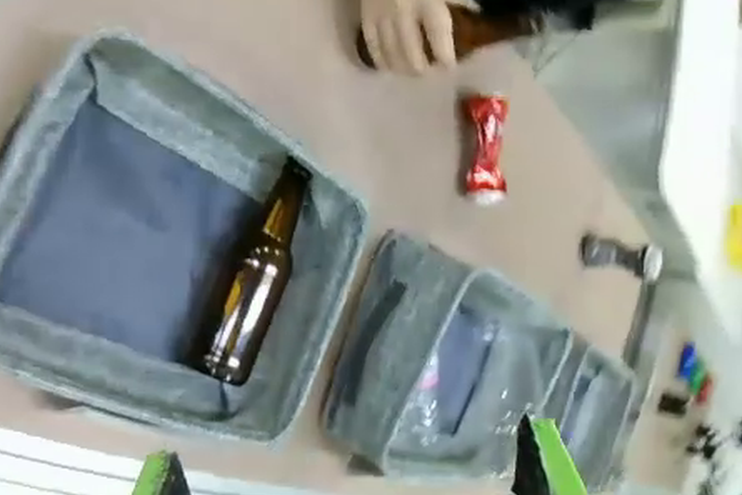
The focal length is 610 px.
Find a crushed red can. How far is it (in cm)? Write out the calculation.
Location: (489, 110)
Edge pixels: (485, 95), (485, 204)
Size in the image = 204 - 95 = 109 px
Actual size ~ 12.6 cm
Depth = focal length * actual size / size in the image = 610 * 12.6 / 109 = 70.5 cm
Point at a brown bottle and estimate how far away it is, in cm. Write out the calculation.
Location: (237, 325)
Edge pixels: (234, 260), (286, 281)
Size in the image = sqrt((286 - 234)**2 + (281 - 260)**2) = 56 px
Actual size ~ 4.6 cm
Depth = focal length * actual size / size in the image = 610 * 4.6 / 56 = 50.1 cm
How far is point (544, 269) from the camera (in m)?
0.86
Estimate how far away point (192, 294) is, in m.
0.49
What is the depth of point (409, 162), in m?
0.63
